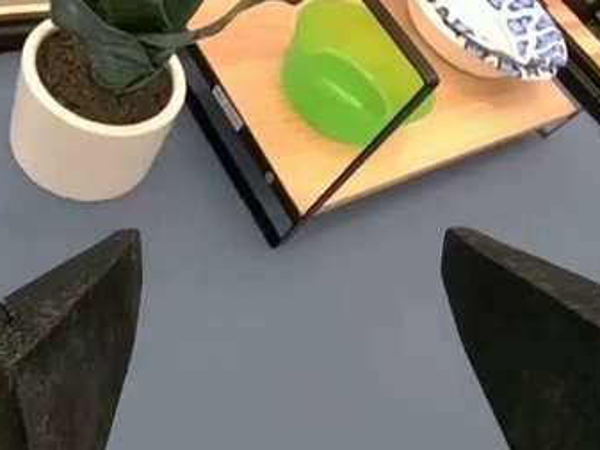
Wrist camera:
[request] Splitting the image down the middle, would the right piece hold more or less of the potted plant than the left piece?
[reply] Less.
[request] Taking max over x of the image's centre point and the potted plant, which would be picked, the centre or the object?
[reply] The centre.
